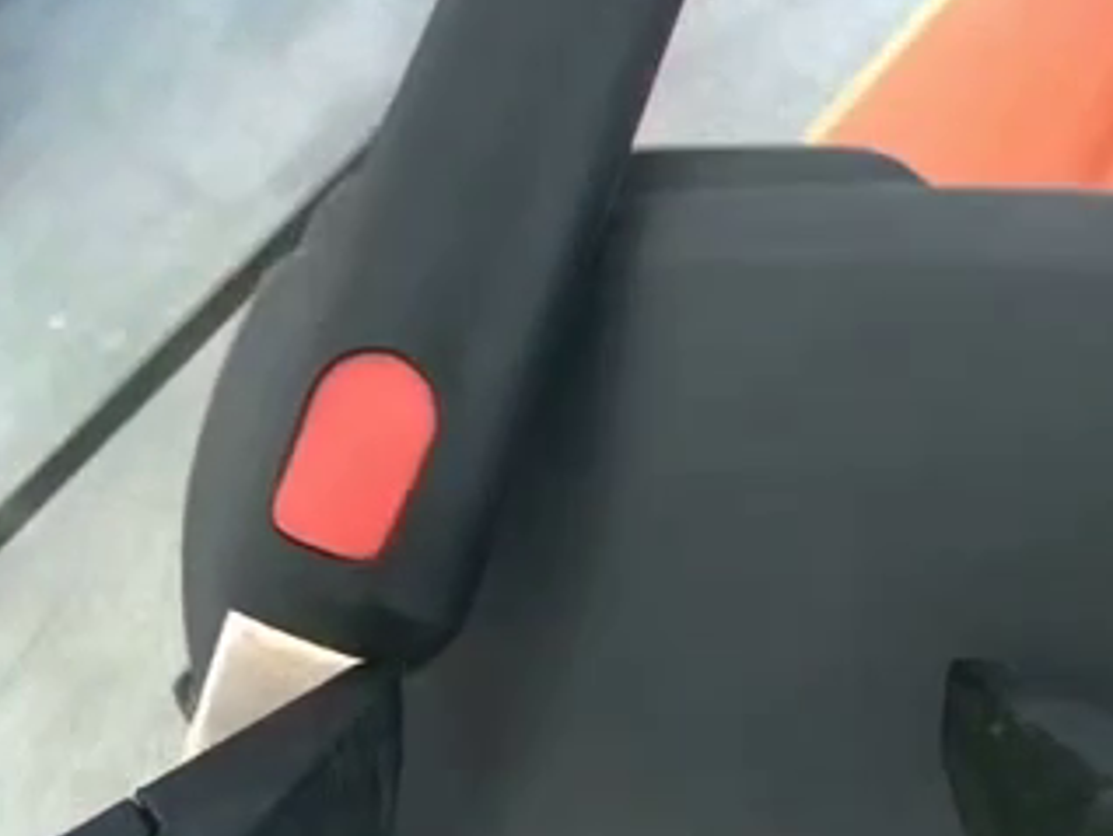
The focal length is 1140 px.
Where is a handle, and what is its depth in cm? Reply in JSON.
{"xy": [446, 253], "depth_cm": 10.7}
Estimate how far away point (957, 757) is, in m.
0.102
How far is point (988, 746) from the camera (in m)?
0.096
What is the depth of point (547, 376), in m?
0.114
